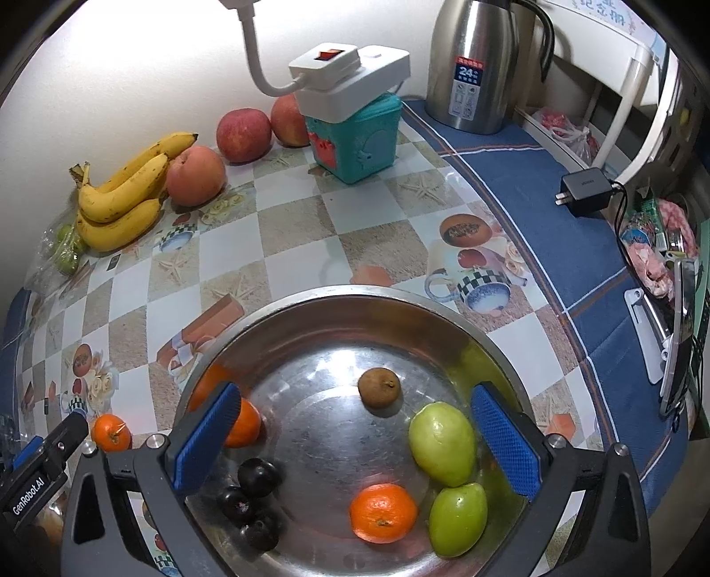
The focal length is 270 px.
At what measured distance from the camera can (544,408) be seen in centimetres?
15.9

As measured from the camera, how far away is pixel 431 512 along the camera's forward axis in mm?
125

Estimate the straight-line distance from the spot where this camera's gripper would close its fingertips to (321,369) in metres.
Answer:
0.060

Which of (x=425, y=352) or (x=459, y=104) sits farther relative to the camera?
(x=459, y=104)

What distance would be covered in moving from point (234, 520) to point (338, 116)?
0.303m

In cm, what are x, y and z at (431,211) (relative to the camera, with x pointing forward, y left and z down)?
(23.9, -7.4, -8.8)

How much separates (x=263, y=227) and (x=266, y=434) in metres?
0.180

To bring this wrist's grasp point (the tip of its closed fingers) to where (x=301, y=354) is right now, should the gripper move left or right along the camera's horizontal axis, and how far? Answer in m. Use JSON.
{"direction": "left", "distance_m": 0.038}

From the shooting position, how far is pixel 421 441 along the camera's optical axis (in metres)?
0.136

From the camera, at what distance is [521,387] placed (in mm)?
139

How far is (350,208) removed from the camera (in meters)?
0.245

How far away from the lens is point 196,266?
0.227 m

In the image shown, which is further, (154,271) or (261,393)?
(154,271)

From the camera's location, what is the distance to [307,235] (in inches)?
9.16

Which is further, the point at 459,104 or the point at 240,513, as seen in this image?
the point at 459,104

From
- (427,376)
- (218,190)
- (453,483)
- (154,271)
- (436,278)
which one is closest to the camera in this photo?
(453,483)

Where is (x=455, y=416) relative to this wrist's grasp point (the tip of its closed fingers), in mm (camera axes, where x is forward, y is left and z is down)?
(9, -57, 27)

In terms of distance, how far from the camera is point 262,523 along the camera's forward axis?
0.415ft

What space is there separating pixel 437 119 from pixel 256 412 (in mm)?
424

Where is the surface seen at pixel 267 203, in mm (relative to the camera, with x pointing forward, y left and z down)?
(255, 88, -103)

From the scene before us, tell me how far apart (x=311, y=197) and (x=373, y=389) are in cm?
19.4

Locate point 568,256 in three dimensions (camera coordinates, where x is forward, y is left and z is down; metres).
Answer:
(0.214, -0.222, -0.050)

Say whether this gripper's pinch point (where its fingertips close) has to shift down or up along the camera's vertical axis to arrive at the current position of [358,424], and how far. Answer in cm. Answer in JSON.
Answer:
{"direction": "down", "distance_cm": 4.2}

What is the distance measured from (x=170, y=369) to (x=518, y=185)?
408mm

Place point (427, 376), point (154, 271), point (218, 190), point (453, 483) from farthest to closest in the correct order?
point (218, 190) → point (154, 271) → point (427, 376) → point (453, 483)

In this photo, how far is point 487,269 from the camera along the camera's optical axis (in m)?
0.210

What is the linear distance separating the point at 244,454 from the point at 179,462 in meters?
0.121
